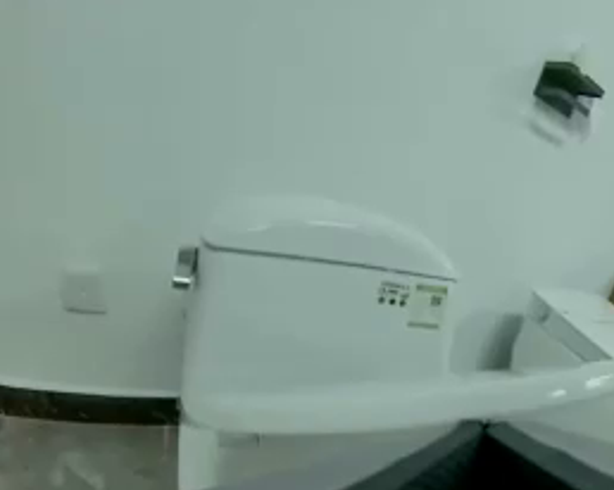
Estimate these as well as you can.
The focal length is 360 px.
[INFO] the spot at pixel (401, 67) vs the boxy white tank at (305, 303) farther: The spot at pixel (401, 67).
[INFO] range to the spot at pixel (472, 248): 91.5 centimeters.
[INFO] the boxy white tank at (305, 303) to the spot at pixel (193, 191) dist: 37.0 centimeters.
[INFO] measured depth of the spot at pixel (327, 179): 77.8 centimeters.
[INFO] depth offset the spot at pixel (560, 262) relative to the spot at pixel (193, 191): 26.9 centimeters.
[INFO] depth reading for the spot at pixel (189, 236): 77.4 centimeters.
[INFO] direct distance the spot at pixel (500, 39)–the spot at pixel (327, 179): 53.1 centimeters.
